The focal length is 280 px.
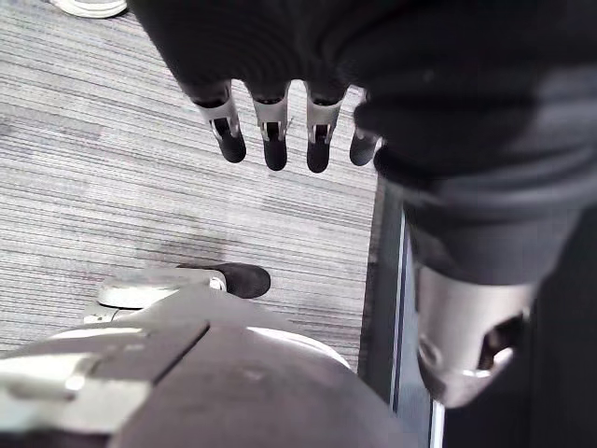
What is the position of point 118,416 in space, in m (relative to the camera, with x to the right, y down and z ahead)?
(-0.049, 0.048, 0.074)

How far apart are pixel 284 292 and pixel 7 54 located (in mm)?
672

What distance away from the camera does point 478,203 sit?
2.41 inches

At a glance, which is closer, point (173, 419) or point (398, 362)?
point (173, 419)

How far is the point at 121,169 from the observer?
53.0cm

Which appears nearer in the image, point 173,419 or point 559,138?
point 559,138

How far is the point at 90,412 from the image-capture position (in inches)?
2.99

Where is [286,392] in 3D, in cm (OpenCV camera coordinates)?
(-0.6, 5.1, 9.1)

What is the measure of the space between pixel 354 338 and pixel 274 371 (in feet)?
1.800

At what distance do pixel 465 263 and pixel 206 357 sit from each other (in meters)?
0.094

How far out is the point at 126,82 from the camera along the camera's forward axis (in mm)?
555

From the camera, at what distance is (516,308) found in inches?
3.00

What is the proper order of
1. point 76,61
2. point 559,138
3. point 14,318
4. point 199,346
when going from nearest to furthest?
1. point 559,138
2. point 199,346
3. point 14,318
4. point 76,61

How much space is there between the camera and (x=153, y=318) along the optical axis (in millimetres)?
161

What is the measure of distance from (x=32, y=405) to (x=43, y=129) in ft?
2.045

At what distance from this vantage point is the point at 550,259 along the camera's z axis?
0.223ft

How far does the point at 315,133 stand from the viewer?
0.160 m

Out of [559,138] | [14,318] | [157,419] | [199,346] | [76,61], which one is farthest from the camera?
[76,61]

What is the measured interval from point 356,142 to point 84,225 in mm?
539

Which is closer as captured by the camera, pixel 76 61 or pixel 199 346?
pixel 199 346

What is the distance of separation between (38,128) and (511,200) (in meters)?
0.703

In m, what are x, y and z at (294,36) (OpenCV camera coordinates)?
(-0.003, -0.047, 0.069)

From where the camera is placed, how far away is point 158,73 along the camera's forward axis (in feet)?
1.890
